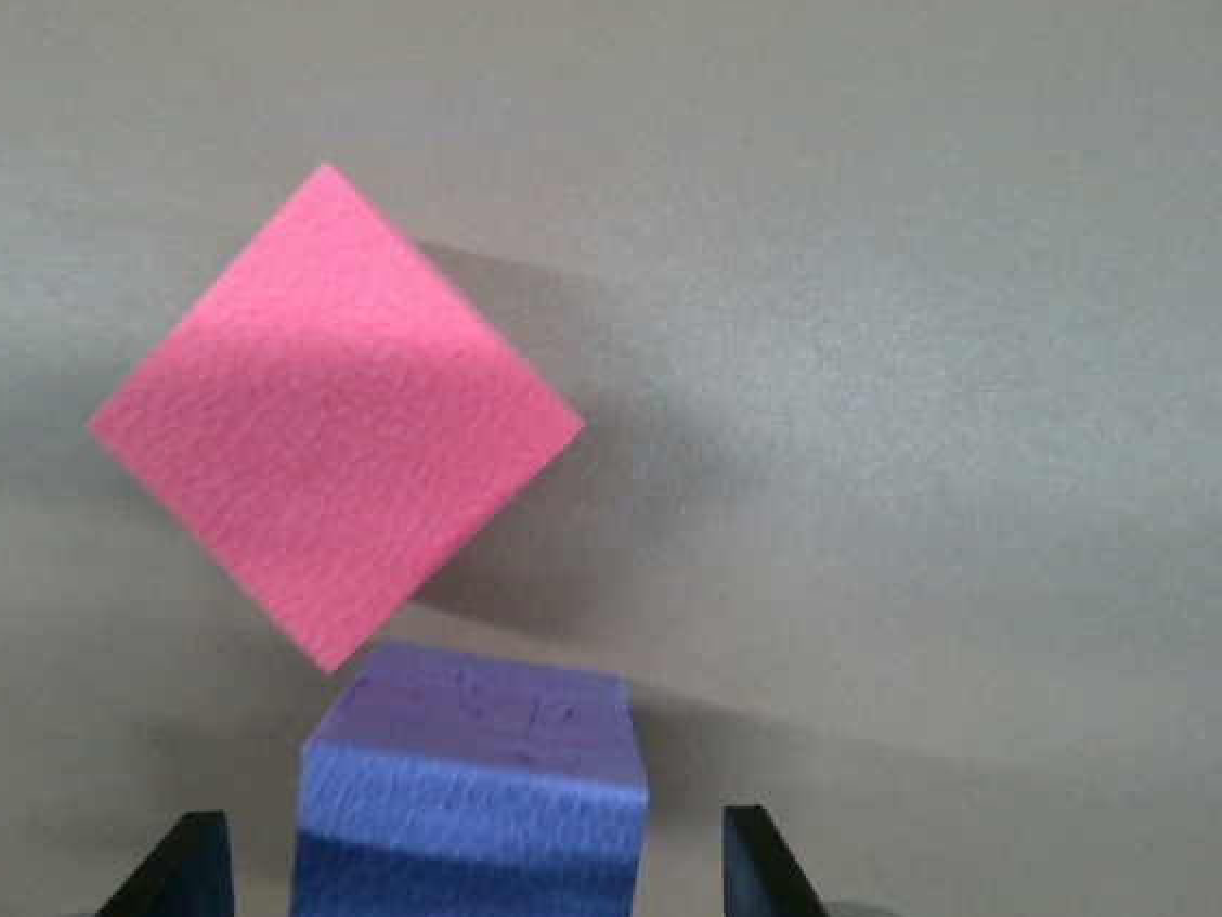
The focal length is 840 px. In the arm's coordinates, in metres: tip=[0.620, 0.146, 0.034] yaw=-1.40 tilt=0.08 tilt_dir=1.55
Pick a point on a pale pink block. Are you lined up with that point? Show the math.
Pale pink block: pixel (334, 421)
Spot straight below the gripper: (478, 822)
Offset right in the image: about -0.019 m
Offset up in the image: about 0.077 m
Image right, in the arm's axes = (cos(yaw), sin(yaw)) = (cos(-1.40), sin(-1.40)) = (0.170, -0.985)
Image up, in the arm's axes = (-sin(yaw), cos(yaw)) = (0.985, 0.170)
Move = offset right * image right + offset up * image up = -0.019 * (0.170, -0.985) + 0.077 * (0.985, 0.170) = (0.073, 0.032) m
Target = tip + move = (0.620, 0.146) + (0.073, 0.032) = (0.693, 0.178) m
Distance to move = sqrt(0.073^2 + 0.032^2) = 0.080 m
Lined up (within 0.02 m)? 0.080 >= 0.02, so no
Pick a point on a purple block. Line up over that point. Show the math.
Purple block: pixel (477, 796)
Spot straight below the gripper: (478, 822)
Offset right in the image: about 0.003 m
Offset up in the image: about 0.017 m
Image right, in the arm's axes = (cos(yaw), sin(yaw)) = (cos(-1.40), sin(-1.40)) = (0.170, -0.985)
Image up, in the arm's axes = (-sin(yaw), cos(yaw)) = (0.985, 0.170)
Move = offset right * image right + offset up * image up = 0.003 * (0.170, -0.985) + 0.017 * (0.985, 0.170) = (0.017, 0.000) m
Target = tip + move = (0.620, 0.146) + (0.017, 0.000) = (0.637, 0.146) m
Distance to move = sqrt(0.017^2 + 0.000^2) = 0.017 m
Lined up already (within 0.02 m)? 0.017 < 0.02, so yes
